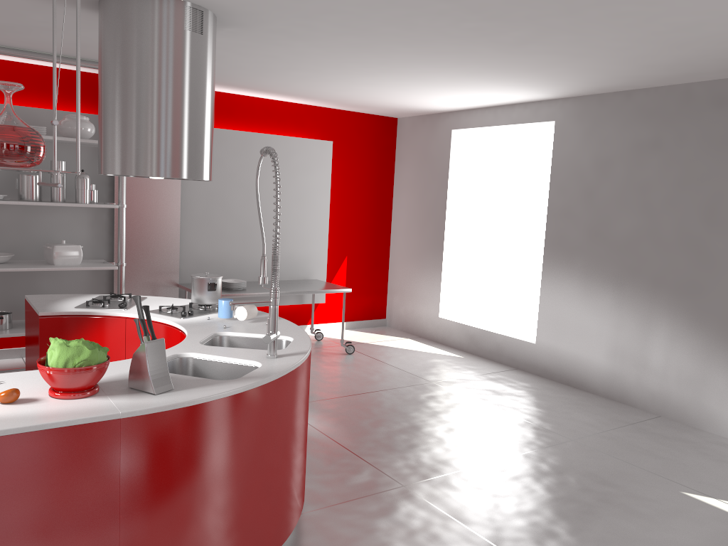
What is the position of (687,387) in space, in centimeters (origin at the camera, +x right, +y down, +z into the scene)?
(249, 88, 485)

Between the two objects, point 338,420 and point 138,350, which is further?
point 338,420

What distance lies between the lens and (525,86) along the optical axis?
5.28 metres

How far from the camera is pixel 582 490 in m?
3.62

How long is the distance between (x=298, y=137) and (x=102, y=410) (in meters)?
5.03

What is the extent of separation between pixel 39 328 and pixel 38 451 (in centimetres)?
181

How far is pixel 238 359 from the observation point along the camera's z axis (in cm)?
272

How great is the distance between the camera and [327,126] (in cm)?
721

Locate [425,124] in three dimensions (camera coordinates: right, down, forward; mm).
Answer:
(714, -1729, 7320)

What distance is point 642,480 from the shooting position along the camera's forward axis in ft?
12.5

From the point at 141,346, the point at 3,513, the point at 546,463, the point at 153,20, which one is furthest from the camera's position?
the point at 546,463

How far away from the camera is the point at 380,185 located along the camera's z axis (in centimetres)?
773

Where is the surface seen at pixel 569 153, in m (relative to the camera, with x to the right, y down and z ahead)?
(1.85, -1.08, 5.70)

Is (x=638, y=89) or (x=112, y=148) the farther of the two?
(x=638, y=89)

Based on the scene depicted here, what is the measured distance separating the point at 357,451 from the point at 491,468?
833mm

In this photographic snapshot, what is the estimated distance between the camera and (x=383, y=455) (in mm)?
3965

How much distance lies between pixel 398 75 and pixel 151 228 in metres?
2.66

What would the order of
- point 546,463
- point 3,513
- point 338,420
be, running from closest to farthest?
point 3,513, point 546,463, point 338,420

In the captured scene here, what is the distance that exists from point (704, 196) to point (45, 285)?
5.41 m

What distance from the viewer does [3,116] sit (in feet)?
6.43

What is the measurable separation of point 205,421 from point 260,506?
0.52m

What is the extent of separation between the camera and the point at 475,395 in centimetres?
531
